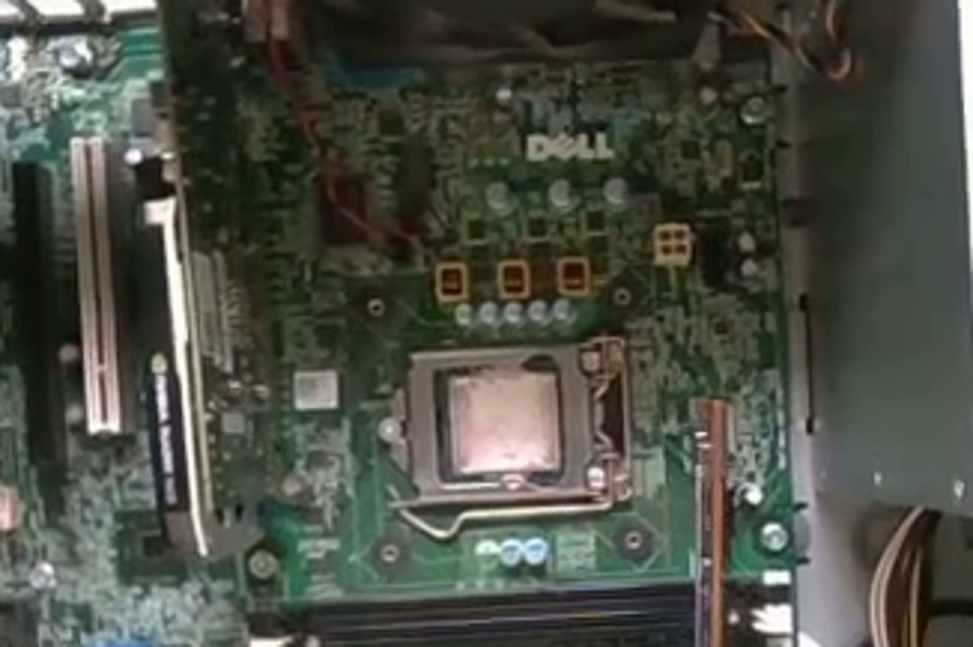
Side to side, the width of the processor chip located at column 502, row 409 is about 0.03 m.
From the viewpoint of this photo, the processor chip located at column 502, row 409 is 0.36 m away.
